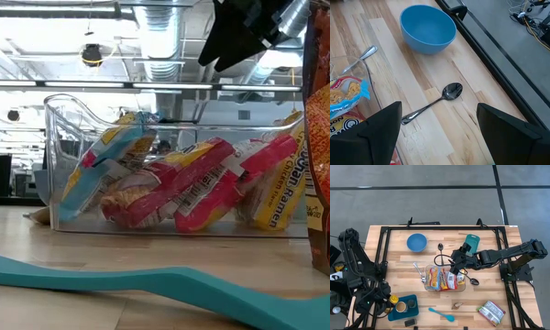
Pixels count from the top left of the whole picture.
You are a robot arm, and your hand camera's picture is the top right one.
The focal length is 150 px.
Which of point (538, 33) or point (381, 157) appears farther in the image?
point (538, 33)

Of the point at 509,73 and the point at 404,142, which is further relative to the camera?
the point at 509,73

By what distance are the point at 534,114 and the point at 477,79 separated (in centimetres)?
17.0

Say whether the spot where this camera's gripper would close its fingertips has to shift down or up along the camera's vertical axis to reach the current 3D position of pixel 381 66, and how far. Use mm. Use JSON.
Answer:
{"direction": "up", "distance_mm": 58}

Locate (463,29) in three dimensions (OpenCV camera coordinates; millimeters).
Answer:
(76, -177, 507)

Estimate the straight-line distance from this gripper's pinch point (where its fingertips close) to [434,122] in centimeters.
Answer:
23.1

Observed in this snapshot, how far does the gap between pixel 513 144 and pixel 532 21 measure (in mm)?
3247

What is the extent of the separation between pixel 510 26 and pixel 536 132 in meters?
2.83

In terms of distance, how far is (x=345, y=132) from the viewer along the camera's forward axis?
0.06 m

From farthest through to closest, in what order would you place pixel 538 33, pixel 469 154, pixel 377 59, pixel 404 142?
pixel 538 33 > pixel 377 59 > pixel 469 154 > pixel 404 142

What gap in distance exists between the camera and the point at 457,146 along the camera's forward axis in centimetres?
32.1

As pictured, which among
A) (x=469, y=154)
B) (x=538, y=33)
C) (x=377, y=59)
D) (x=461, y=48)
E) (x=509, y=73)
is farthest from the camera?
(x=538, y=33)

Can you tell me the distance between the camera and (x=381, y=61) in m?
0.36

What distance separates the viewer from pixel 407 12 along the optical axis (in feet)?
1.27

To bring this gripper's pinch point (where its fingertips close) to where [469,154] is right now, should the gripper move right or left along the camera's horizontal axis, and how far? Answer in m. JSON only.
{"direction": "right", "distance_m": 0.060}

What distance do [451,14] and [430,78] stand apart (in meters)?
0.28

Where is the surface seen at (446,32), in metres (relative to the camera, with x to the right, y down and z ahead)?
(0.018, -0.142, 0.427)

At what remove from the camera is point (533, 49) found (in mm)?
2358

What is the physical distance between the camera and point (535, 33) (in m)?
2.59

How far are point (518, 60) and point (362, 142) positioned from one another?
2.35m

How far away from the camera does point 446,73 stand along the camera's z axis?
410 millimetres

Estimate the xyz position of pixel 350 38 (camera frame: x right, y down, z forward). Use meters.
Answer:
(-0.232, -0.114, 0.366)

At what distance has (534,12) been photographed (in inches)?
116.01

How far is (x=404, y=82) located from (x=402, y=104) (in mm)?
57

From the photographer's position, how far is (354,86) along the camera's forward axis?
191 mm

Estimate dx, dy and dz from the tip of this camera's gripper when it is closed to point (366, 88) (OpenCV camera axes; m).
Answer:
(-0.105, -0.011, 0.095)

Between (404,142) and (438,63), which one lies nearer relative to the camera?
(404,142)
